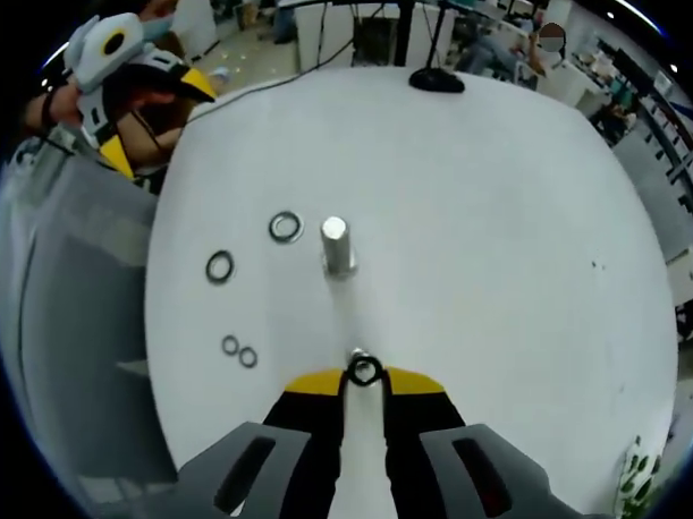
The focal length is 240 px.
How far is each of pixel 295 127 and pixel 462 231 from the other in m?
0.254

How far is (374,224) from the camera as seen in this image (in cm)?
23.2

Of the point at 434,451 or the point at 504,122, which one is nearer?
the point at 434,451

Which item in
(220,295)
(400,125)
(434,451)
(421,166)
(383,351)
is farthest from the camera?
(400,125)

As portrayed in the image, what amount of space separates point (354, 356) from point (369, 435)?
0.239 ft

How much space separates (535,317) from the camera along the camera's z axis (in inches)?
7.50

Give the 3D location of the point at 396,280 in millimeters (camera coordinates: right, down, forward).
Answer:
(44, 19, 211)

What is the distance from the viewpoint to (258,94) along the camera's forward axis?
34.1 cm

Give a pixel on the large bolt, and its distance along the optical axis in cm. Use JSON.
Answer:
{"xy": [338, 247], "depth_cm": 16.5}

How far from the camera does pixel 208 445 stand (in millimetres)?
152

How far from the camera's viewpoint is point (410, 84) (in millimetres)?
341

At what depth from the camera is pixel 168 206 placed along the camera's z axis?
0.832 ft

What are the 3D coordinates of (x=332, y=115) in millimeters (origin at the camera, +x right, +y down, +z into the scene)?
(-21, -208, 302)

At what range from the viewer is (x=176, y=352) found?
0.613ft

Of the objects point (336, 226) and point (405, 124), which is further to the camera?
point (405, 124)

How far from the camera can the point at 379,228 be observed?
0.231 m

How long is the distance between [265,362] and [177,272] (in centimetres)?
14.2

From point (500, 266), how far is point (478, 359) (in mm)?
99
